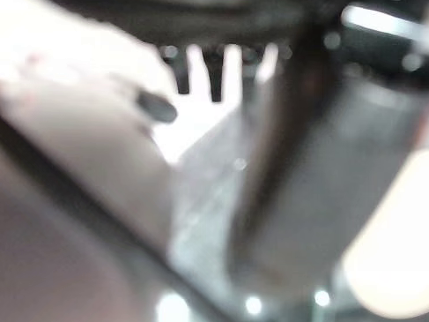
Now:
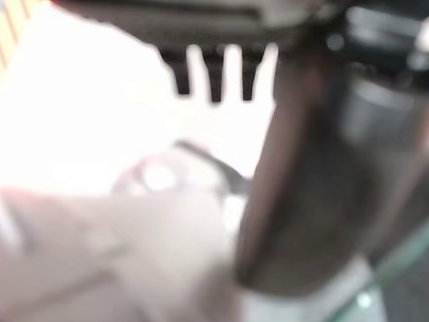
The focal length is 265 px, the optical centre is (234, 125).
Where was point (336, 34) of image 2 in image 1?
on the gripper
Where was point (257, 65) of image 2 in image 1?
on the gripper
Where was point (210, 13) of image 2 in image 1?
on the gripper
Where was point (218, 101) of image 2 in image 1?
on the gripper
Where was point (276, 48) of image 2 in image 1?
on the gripper
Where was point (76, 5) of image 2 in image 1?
on the gripper
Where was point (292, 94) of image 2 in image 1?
on the gripper
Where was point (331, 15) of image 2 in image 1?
on the gripper
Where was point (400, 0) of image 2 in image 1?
on the gripper
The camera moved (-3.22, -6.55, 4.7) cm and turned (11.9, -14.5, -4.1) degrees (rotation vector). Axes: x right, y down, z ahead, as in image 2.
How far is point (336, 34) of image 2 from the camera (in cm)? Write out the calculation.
Same point in image 1: it moves with the camera, so can't triangulate
Depth ≈ 4.8 cm
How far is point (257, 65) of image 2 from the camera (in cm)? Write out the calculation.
Same point in image 1: it moves with the camera, so can't triangulate
Depth ≈ 11.5 cm
